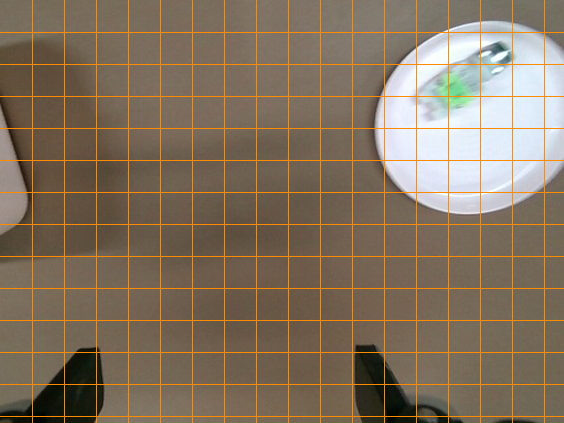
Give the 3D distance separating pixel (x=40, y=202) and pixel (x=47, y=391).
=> Around 47 cm.
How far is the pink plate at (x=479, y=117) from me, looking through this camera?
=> About 43 cm from the camera.
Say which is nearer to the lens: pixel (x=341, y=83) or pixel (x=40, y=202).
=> Pixel (x=341, y=83) is the nearer one.
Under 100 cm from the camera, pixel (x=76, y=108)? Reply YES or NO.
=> YES
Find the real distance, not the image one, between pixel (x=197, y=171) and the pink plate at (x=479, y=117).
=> About 30 cm apart.
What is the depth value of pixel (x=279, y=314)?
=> It's roughly 53 cm from the lens.
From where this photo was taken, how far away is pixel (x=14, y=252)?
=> Looks like 54 cm.
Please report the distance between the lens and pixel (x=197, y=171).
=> Approximately 48 cm.
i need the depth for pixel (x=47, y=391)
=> About 12 cm.
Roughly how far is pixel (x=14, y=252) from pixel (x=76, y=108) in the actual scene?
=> I get 22 cm.
